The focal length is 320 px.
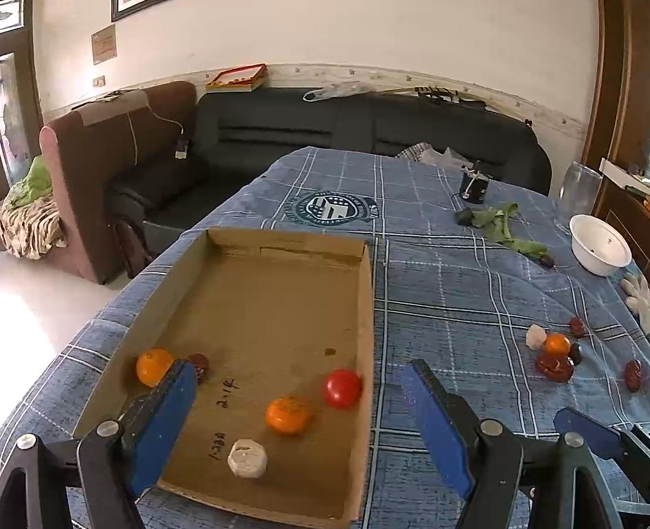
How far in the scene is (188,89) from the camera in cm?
155.4

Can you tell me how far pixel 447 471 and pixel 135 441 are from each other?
0.083 m

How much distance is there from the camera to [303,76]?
4.827ft

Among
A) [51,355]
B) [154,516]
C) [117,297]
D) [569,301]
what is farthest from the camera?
[51,355]

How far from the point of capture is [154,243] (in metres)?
1.229

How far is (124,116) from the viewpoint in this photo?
3.821ft

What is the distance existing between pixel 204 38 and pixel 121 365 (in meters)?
1.972

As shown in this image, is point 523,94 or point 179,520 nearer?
point 179,520

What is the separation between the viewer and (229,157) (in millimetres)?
1467

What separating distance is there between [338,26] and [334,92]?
41.5cm

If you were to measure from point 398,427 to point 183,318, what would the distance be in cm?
23.0

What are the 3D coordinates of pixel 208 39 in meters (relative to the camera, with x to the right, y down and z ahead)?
(-0.659, -1.361, 1.436)

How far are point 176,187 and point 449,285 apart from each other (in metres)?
1.339

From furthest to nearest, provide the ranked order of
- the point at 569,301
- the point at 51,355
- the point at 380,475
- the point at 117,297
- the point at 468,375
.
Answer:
the point at 51,355
the point at 569,301
the point at 117,297
the point at 468,375
the point at 380,475

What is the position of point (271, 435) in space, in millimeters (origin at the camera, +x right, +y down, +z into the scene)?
(-38, 126, 207)

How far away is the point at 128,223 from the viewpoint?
1.258 metres

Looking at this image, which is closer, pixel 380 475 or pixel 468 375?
pixel 380 475

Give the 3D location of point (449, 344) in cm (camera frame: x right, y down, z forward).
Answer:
(12.8, 7.9, 29.6)

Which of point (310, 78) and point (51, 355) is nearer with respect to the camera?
point (51, 355)

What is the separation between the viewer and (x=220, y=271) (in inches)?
14.19

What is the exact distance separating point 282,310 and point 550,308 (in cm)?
34.3

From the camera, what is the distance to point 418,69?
1.316 m

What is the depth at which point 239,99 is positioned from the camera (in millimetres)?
1430
